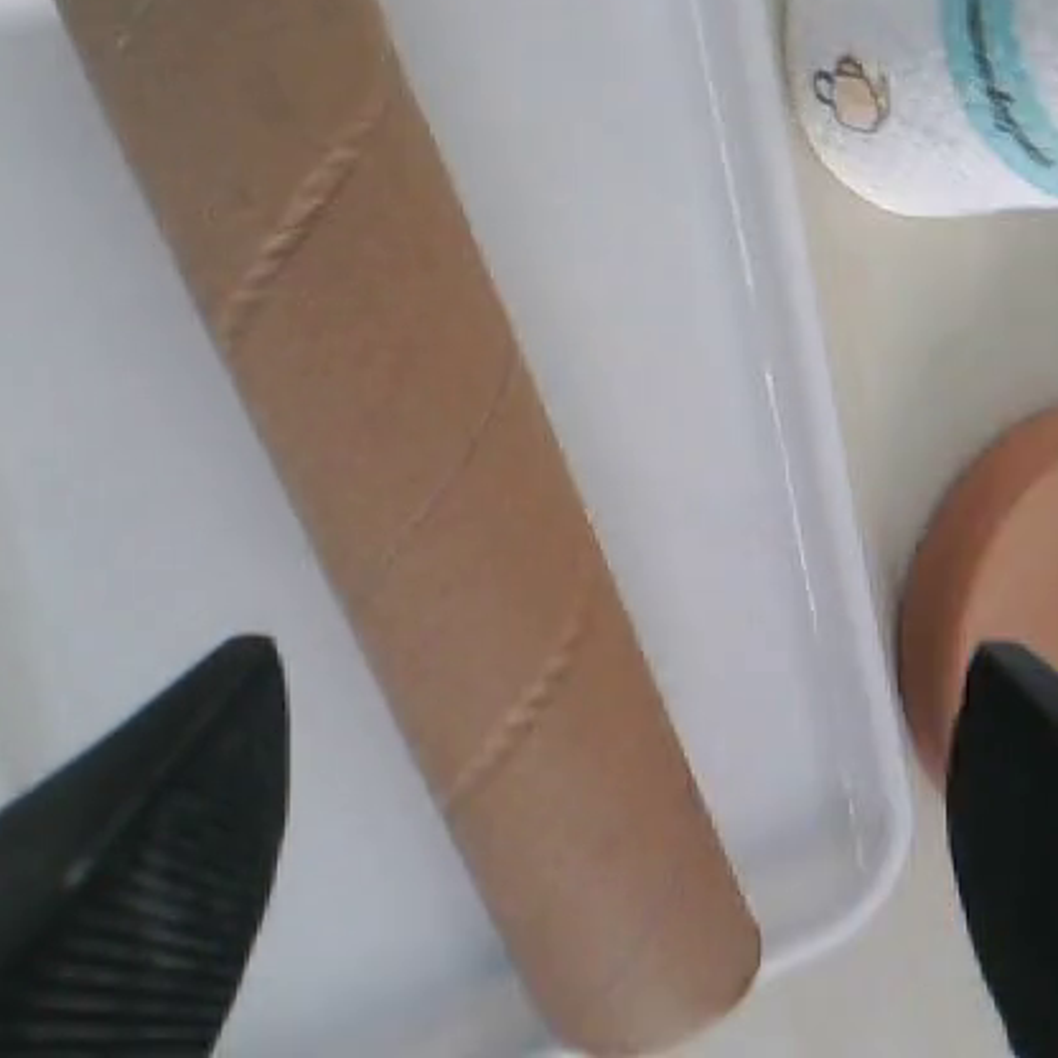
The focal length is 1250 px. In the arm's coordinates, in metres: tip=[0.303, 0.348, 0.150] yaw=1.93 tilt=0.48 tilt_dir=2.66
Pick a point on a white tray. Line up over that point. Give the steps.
White tray: at (87, 522)
Where the gripper would land: (399, 547)
Offset right in the picture ≈ -0.052 m
Offset up in the picture ≈ -0.001 m
Picture right, in the arm's axes = (cos(yaw), sin(yaw)) = (cos(1.93), sin(1.93)) = (-0.352, 0.936)
Picture up, in the arm's axes = (-sin(yaw), cos(yaw)) = (-0.936, -0.352)
Move = offset right * picture right + offset up * picture up = -0.052 * (-0.352, 0.936) + (-0.001) * (-0.936, -0.352) = (0.019, -0.048) m
New position = tip + move = (0.303, 0.348) + (0.019, -0.048) = (0.322, 0.300) m
Distance to move = sqrt(0.019^2 + (-0.048)^2) = 0.052 m
Lined up to begin with (within 0.02 m)? 0.052 >= 0.02, so no
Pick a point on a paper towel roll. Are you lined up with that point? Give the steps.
Paper towel roll: at (1054, 21)
Where the gripper would land: (399, 547)
Offset right in the picture ≈ 0.104 m
Offset up in the picture ≈ 0.094 m
Picture right, in the arm's axes = (cos(yaw), sin(yaw)) = (cos(1.93), sin(1.93)) = (-0.352, 0.936)
Picture up, in the arm's axes = (-sin(yaw), cos(yaw)) = (-0.936, -0.352)
Move = offset right * picture right + offset up * picture up = 0.104 * (-0.352, 0.936) + 0.094 * (-0.936, -0.352) = (-0.125, 0.064) m
New position = tip + move = (0.303, 0.348) + (-0.125, 0.064) = (0.178, 0.412) m
Distance to move = sqrt((-0.125)^2 + 0.064^2) = 0.140 m
Lined up (within 0.02 m)? 0.140 >= 0.02, so no
